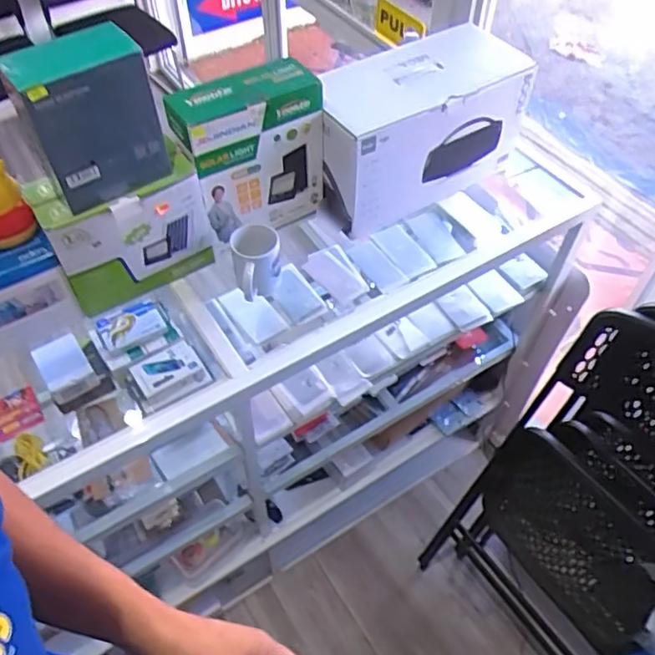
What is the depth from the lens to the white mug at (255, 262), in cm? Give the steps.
Opposite edges: (252, 224), (264, 298)
Real size across the line of sight: about 12.5 cm
Size in the image = sqrt((264 - 252)^2 + (298 - 224)^2) = 75 px
Focal length: about 600 px
Depth = focal length * real size / size in the image = 600 * 12.5 / 75 = 100.0 cm
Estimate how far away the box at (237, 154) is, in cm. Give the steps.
Opposite edges: (234, 72), (283, 226)
Real size across the line of sight: about 26.7 cm
Size in the image = sqrt((283 - 234)^2 + (226 - 72)^2) = 162 px
Depth = focal length * real size / size in the image = 600 * 26.7 / 162 = 98.9 cm
